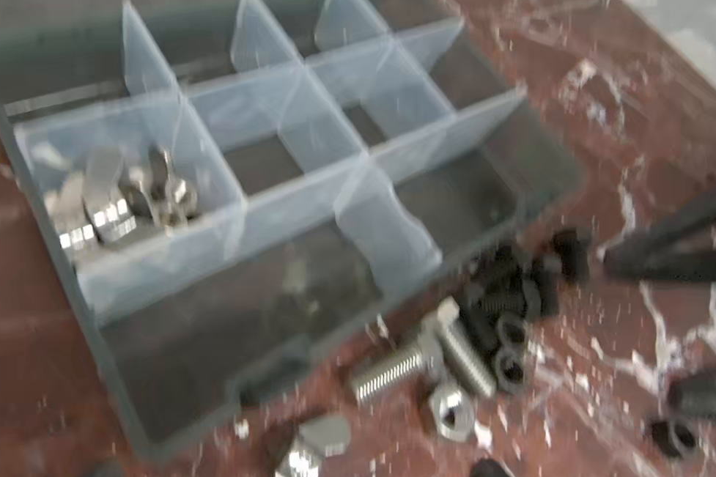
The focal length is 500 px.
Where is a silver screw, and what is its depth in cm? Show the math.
Location: (415, 357)
Opposite edges: (358, 402), (439, 346)
Apparent span = sqrt((439 - 358)**2 + (402 - 346)**2) = 98 px
True span ~ 4.8 cm
Depth = focal length * true span / apparent span = 500 * 4.8 / 98 = 24.5 cm
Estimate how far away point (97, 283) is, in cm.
18.9
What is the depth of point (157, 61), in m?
0.24
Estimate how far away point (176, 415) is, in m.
0.22
